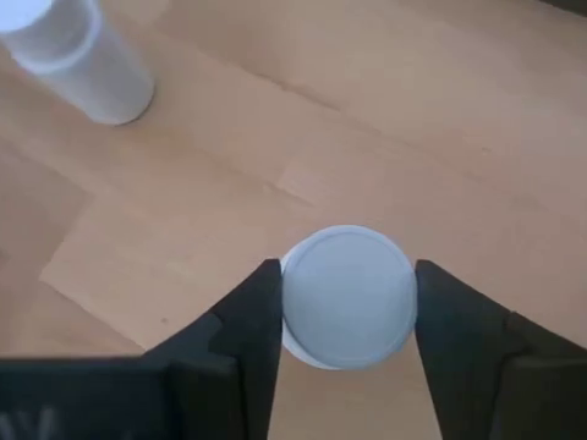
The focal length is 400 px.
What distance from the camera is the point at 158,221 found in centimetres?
19.1

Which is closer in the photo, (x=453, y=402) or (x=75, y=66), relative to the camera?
(x=453, y=402)

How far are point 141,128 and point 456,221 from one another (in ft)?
0.532

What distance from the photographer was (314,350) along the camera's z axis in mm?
90

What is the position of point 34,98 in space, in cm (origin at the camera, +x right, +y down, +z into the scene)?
(-14.4, -6.8, 22.0)

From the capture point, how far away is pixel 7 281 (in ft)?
0.637

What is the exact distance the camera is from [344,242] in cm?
9.8

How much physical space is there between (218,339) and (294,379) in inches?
4.43

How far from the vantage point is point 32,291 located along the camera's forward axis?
191mm

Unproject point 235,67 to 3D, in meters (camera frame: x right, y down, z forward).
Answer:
(-0.030, -0.080, 0.206)

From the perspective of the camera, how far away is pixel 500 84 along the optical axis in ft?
0.601

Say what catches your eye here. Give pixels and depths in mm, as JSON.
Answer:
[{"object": "held pill bottle", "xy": [349, 295], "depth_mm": 93}]

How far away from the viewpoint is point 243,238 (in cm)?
18.2

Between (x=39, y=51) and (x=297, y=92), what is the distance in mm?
109

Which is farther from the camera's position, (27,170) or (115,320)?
(27,170)

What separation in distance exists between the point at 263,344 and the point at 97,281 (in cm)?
14.1

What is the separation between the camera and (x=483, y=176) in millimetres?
174

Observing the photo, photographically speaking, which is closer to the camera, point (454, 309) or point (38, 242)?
point (454, 309)
